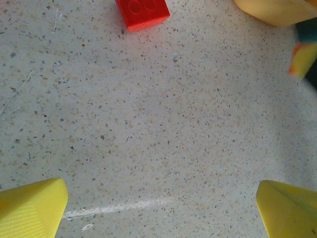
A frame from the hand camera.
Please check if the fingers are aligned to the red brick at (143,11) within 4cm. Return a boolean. False
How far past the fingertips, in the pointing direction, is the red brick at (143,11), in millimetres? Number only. 133
